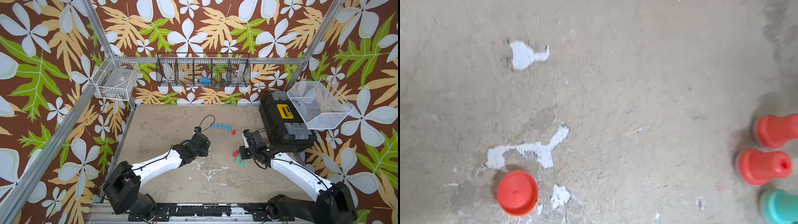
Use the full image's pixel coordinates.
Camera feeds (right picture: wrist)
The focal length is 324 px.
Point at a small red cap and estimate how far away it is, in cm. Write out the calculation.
Location: (517, 192)
Opposite edges: (496, 193), (538, 193)
Size in pixels = 538 − 496 = 42 px
Actual size ≈ 2.7 cm
Depth = focal length × actual size / size in pixels = 324 × 2.7 / 42 = 20.8 cm
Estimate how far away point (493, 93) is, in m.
0.226
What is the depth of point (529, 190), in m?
0.214
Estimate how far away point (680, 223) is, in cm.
24.0
